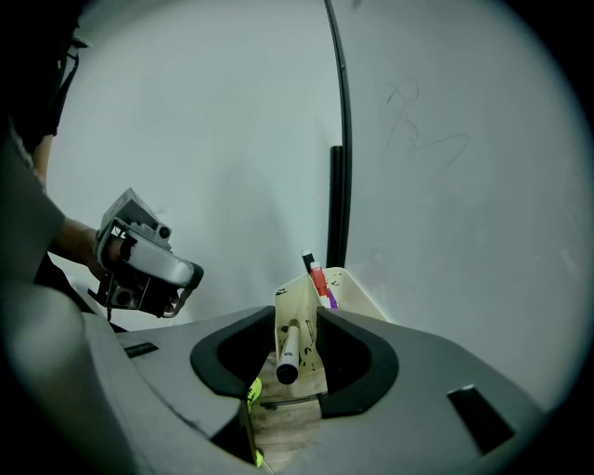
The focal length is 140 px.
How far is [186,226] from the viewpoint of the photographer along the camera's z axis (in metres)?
0.532

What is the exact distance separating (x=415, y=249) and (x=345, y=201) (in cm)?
10.7

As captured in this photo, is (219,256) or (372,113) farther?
(219,256)

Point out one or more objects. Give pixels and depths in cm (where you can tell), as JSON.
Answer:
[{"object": "cream marker holder", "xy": [299, 300], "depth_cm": 18.9}, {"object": "whiteboard marker", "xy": [289, 353]}]

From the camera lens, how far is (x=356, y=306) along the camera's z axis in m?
0.152

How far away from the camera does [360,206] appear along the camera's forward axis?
14.6cm

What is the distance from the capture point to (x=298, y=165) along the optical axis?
1.822 feet

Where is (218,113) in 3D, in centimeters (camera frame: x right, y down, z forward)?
(-32.7, -50.6, 42.5)

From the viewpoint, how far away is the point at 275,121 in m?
0.482

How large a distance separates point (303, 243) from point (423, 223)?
59.4 centimetres

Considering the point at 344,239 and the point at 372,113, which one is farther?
the point at 344,239

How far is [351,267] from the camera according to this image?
17.6 cm

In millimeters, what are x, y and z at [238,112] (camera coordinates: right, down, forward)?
(-244, -505, 441)

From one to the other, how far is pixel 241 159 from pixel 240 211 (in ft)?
0.705

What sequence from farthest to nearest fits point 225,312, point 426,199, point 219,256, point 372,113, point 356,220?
point 225,312 → point 219,256 → point 356,220 → point 372,113 → point 426,199

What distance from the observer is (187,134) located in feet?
1.388

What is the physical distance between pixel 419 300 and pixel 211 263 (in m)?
0.729

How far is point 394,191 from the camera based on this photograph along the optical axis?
0.096 m
